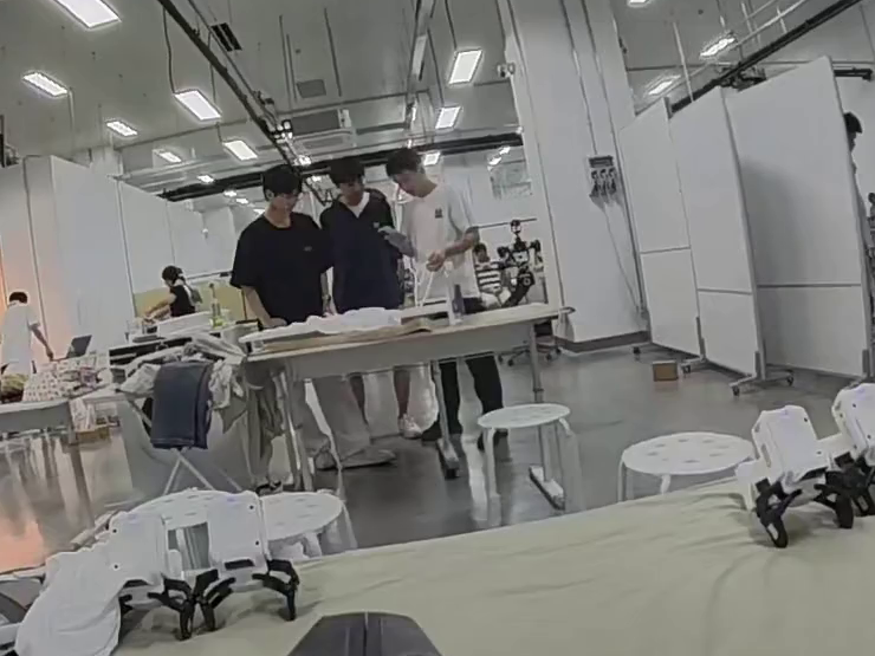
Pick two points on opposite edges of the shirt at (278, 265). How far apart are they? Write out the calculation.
Physical size ≈ 51.1 cm
Edge pixels: (234, 259), (323, 272)
Size in pixels = √((323 - 234)² + (272 - 259)²) = 90 px
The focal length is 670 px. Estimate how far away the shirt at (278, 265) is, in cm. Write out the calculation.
Depth = focal length · physical size / size in pixels = 670 · 51.1 / 90 = 380.4 cm
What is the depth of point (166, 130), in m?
7.881
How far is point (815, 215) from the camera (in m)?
3.135
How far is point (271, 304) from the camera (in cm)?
366.3
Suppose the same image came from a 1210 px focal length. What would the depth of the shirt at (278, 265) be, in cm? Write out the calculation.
Depth = focal length · physical size / size in pixels = 1210 · 51.1 / 90 = 687.0 cm
